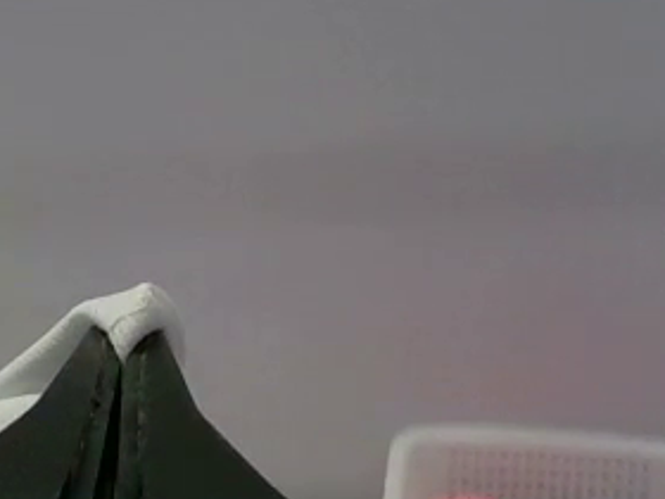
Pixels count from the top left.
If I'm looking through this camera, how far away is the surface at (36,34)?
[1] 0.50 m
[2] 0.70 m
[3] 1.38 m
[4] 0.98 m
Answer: [2]
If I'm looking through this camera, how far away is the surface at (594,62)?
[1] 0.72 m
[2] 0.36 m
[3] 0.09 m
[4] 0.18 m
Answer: [1]
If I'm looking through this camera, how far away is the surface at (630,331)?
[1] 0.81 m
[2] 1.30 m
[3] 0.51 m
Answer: [1]
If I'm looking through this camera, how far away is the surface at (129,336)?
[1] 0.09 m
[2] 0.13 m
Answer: [2]
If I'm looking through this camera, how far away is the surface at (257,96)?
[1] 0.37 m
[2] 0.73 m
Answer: [2]
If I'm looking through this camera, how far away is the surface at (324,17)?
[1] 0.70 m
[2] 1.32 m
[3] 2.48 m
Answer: [1]
